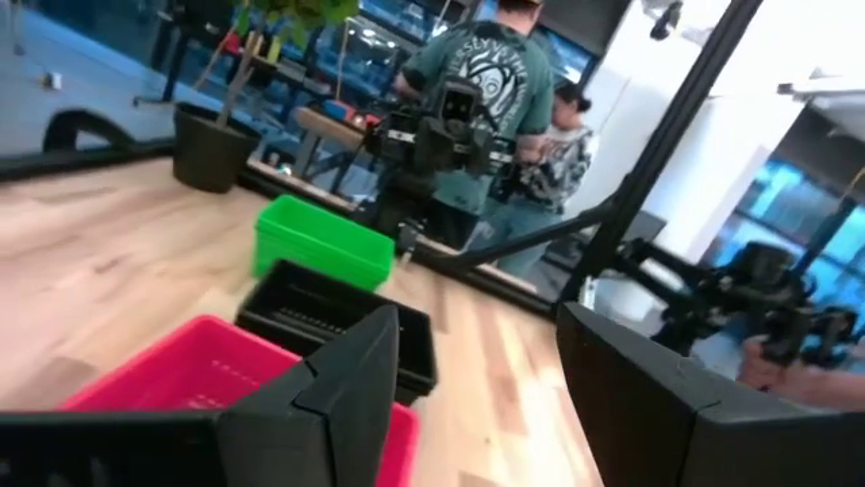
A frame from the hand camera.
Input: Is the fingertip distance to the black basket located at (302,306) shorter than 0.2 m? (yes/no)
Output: no
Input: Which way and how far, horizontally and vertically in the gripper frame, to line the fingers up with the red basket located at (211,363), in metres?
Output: left: 0.126 m / down: 0.076 m
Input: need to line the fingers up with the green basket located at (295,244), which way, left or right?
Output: left
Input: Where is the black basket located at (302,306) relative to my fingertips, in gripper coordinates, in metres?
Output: left: 0.139 m / down: 0.139 m / forward: 0.276 m
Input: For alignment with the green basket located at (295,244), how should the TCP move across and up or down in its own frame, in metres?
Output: left: 0.160 m / down: 0.098 m
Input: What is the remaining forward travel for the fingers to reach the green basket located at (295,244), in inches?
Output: 13.3 in
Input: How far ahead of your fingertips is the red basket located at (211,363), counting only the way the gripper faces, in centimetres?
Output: 9.3 cm
